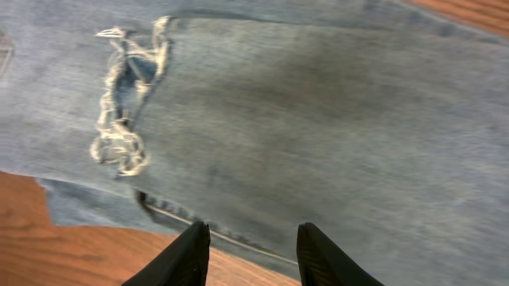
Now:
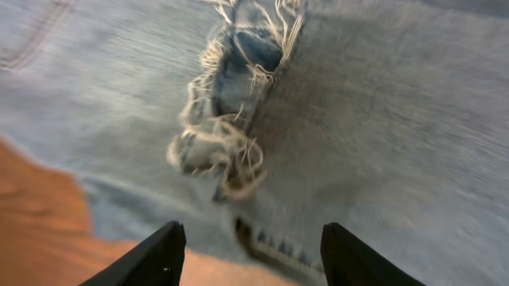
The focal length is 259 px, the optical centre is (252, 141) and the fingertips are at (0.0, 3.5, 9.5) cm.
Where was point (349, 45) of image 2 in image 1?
[205, 56]
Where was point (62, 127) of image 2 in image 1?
[17, 142]
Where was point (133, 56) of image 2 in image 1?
[63, 83]
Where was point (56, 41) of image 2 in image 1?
[7, 79]
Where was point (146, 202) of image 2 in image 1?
[91, 193]
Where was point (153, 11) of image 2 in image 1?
[71, 49]
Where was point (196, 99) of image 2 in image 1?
[109, 110]
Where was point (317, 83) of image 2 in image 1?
[182, 88]
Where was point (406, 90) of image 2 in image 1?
[243, 84]
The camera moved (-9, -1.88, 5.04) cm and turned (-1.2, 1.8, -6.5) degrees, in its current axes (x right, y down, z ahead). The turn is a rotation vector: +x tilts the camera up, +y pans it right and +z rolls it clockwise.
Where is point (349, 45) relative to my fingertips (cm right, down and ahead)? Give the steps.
Same point in image 1: (205, 56)
Lens distortion: small
With the camera's turn undone = (205, 56) rotated by (1.2, -1.8, 6.5) degrees = (207, 44)
Disparity in x = 207 - 349 = -142 px
Pixels from centre = 207 - 252 = -45 px
Depth = (focal length * move right - pixels from centre * move ahead) / disparity = (259 * (-9) - (-45) * 5.04) / (-142) = (-2331 - (-226.8)) / (-142) = -2104.2 / (-142) = 14.8 cm
Right of the camera = (x - centre x) * depth / focal length = (349 - 252) * 14.8 / 259 = 5.5 cm
Down from the camera = (y - centre y) * depth / focal length = (45 - 141) * 14.8 / 259 = -5.5 cm
Offset = (right, down, depth) - fingertips = (5.5, -5.5, 14.8) - (0.0, 3.5, 9.5) = (5.5, -9.0, 5.3) cm
Between the fingers? no
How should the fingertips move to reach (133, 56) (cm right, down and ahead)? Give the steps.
Same point in image 1: (63, 83)
Lens distortion: small
With the camera's turn undone = (63, 83) rotated by (1.2, -1.8, 6.5) degrees = (57, 54)
Disparity in x = 57 - 133 = -76 px
Pixels from centre = 57 - 252 = -195 px
Depth = (focal length * move right - pixels from centre * move ahead) / disparity = (259 * (-9) - (-195) * 5.04) / (-76) = (-2331 - (-982.8)) / (-76) = -1348.2 / (-76) = 17.7 cm
Right of the camera ≈ -8.2 cm
Down from the camera ≈ -6.0 cm
Offset = (right, down, depth) - fingertips = (-8.2, -6.0, 17.7) - (0.0, 3.5, 9.5) = (-8.2, -9.5, 8.2) cm
Between the fingers? no
